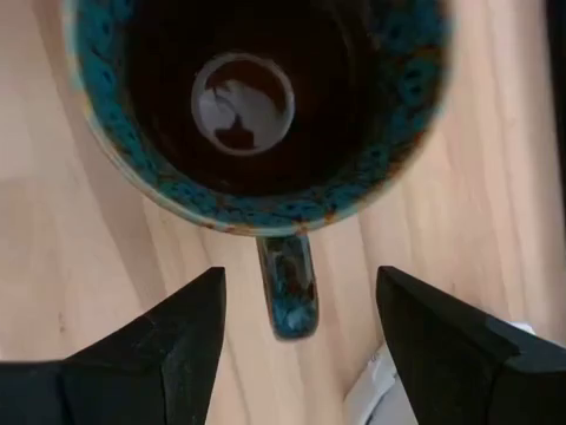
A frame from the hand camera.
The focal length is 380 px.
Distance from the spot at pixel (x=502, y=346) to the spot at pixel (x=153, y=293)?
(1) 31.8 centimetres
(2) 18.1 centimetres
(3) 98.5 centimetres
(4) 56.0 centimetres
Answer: (2)
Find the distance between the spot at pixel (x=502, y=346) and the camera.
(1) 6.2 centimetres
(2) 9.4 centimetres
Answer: (1)
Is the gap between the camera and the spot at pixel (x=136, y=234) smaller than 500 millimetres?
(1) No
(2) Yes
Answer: (2)
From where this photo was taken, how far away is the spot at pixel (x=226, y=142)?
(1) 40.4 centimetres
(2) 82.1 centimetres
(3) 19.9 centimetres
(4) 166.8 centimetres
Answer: (3)
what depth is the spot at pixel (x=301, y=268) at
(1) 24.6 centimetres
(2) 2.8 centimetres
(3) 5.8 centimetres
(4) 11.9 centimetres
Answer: (4)
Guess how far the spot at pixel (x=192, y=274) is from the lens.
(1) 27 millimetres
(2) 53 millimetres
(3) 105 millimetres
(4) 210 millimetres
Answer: (4)
